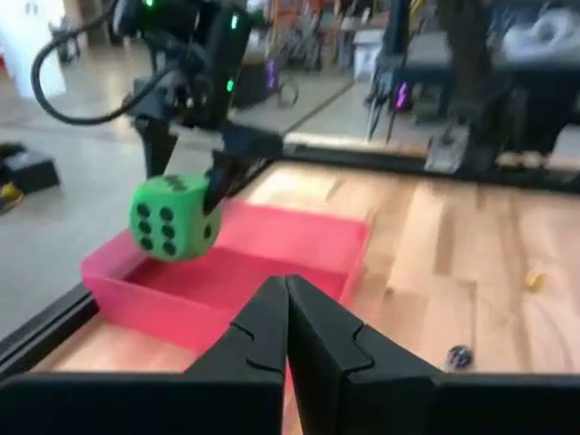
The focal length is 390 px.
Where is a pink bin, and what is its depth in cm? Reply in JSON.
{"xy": [178, 301], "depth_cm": 33.7}
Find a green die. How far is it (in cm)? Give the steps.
Pixel: (175, 231)
Opposite edges: (131, 218), (221, 218)
Apparent size = 221 - 131 = 90 px
Actual size ~ 9.7 cm
Distance from the camera = focal length * actual size / apparent size = 390 * 9.7 / 90 = 42.0 cm
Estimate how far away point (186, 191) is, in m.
0.39
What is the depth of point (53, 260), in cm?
217.5
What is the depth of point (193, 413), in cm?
3.6
